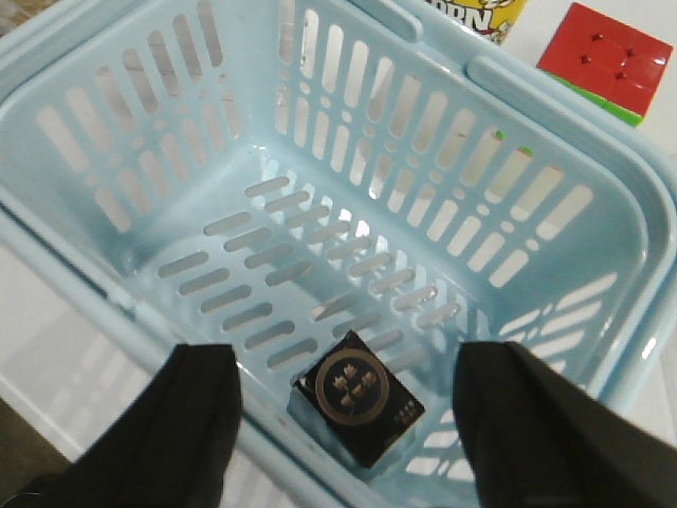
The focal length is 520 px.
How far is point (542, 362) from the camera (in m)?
0.099
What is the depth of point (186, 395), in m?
0.094
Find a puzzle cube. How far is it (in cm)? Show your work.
Position in the image: (598, 55)
Edge pixels: (555, 37), (656, 88)
Apparent span = √((656 - 555)² + (88 - 37)²) = 113 px
True span ≈ 8.5 cm
Depth = focal length × true span / apparent span = 520 × 8.5 / 113 = 39.1 cm
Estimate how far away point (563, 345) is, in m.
0.254
